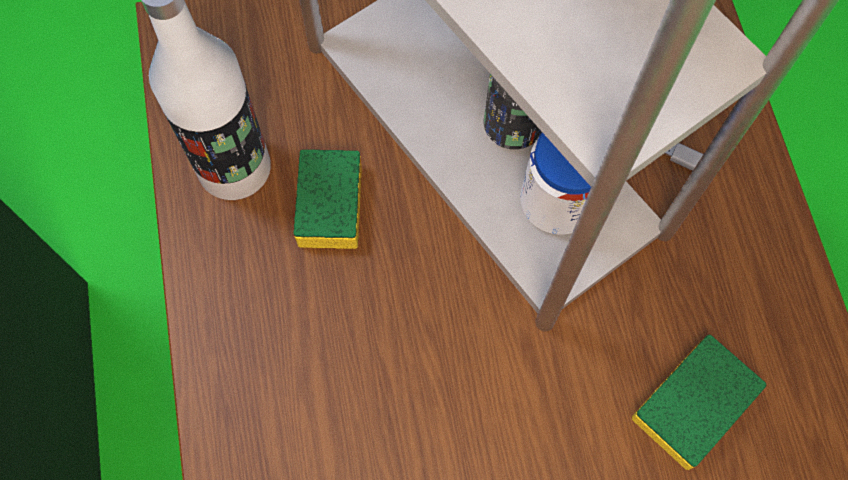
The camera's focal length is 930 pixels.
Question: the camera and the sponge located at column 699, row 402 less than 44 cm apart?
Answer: No.

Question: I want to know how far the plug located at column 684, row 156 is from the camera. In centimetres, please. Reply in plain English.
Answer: Estimated at 96.4 cm.

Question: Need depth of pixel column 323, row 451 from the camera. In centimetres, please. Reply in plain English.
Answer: The depth is 86.5 cm.

